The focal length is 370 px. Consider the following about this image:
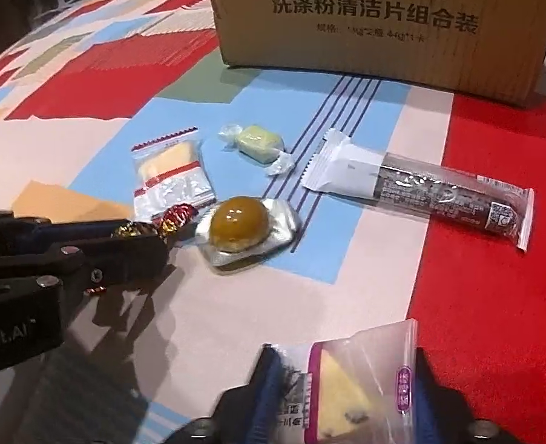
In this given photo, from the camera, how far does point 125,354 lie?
0.456ft

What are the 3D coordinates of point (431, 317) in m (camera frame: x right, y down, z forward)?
(0.059, 0.035, 0.127)

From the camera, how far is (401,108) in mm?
217

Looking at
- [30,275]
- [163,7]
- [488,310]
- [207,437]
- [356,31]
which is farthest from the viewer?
[163,7]

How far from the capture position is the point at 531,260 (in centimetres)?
13.4

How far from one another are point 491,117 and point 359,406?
0.196 metres

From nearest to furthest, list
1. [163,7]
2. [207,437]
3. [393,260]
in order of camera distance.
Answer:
[207,437]
[393,260]
[163,7]

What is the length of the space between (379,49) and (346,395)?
212 mm

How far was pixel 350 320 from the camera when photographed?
0.133 meters

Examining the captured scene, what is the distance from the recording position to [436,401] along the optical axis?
81 millimetres

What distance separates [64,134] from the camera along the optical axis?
10.85 inches

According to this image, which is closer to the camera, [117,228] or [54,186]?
[117,228]

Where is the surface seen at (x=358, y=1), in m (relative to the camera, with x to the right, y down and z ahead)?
(0.047, -0.140, 0.201)

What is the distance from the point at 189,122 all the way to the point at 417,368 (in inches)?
8.08

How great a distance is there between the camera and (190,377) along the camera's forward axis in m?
0.129

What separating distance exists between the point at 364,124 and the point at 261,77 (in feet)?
0.327

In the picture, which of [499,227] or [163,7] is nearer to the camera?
[499,227]

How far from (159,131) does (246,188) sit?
0.094 metres

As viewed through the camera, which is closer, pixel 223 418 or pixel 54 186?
pixel 223 418

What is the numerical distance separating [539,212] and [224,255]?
0.151 metres

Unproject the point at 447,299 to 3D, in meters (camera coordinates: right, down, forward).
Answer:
(0.067, 0.029, 0.130)

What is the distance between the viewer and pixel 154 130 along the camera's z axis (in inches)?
9.55

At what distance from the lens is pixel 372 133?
0.202m
